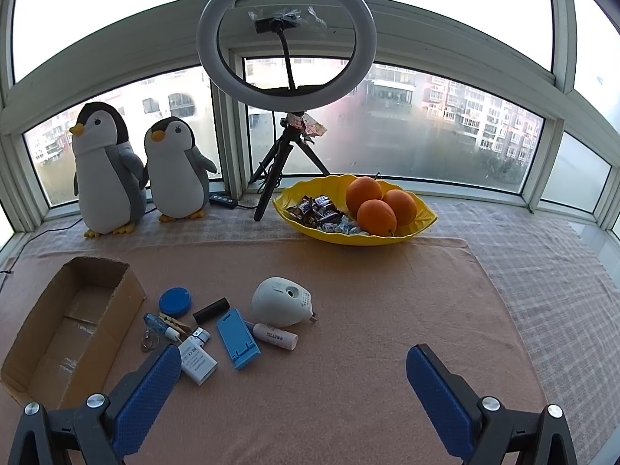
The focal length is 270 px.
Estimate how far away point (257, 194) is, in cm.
59.5
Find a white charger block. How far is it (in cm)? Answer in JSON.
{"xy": [198, 358], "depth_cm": 28.2}
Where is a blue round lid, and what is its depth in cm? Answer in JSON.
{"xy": [175, 301], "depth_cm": 36.0}
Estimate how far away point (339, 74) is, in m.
0.33
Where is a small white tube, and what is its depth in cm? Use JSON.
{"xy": [276, 336], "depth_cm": 31.5}
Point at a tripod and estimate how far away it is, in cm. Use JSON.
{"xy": [292, 134], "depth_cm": 44.0}
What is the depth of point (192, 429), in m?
0.24
